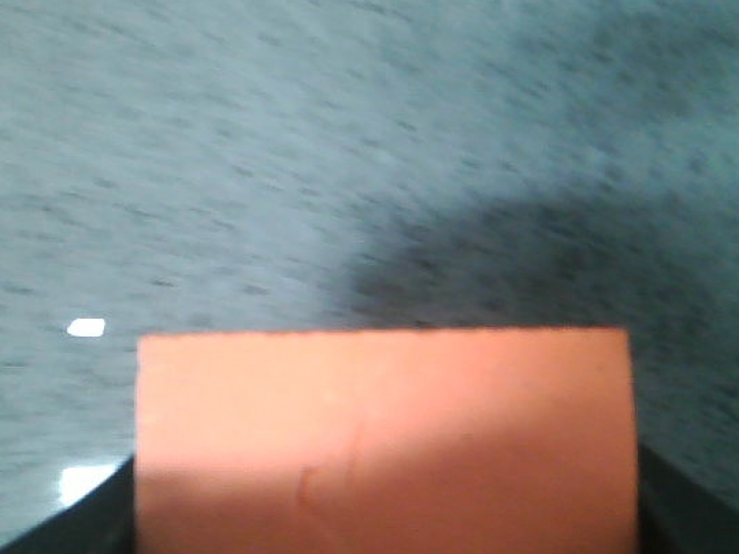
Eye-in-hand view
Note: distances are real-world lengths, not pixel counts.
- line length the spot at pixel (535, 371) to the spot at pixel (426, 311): 10 cm
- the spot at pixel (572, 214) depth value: 17 cm
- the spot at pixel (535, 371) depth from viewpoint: 8 cm
